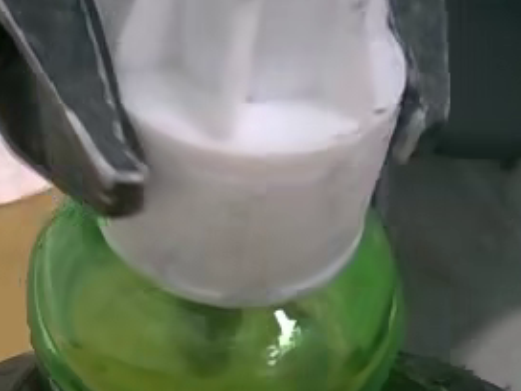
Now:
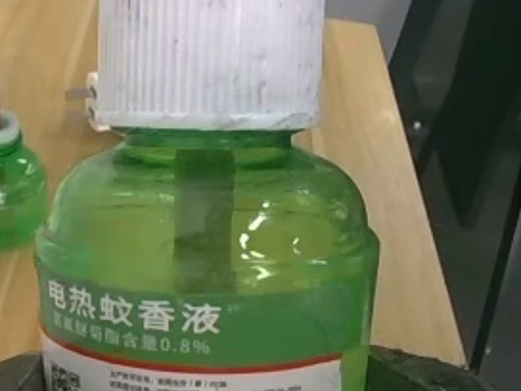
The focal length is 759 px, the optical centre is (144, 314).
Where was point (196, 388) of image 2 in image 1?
moved
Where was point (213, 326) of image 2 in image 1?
moved
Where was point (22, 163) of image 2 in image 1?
out of view
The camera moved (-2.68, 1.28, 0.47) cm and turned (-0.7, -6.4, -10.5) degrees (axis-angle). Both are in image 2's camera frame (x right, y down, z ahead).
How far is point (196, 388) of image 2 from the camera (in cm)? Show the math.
Same point in image 1: it moved, so can't triangulate
Depth: about 8.3 cm
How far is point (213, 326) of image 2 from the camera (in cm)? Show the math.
Same point in image 1: it moved, so can't triangulate
Depth: about 8.1 cm
